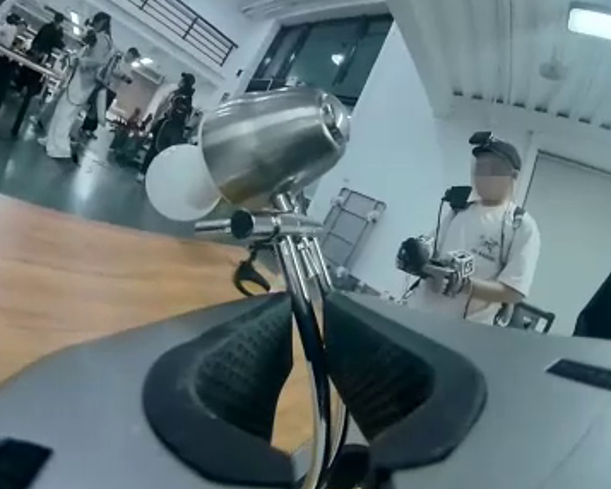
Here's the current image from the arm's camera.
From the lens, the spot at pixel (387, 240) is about 2.9 meters away.
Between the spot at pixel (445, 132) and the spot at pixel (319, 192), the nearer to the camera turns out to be the spot at pixel (445, 132).
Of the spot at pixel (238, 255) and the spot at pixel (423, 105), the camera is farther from the spot at pixel (423, 105).
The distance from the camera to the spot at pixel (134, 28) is 3.5 meters.
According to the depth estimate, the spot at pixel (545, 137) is 1.9 meters from the camera.
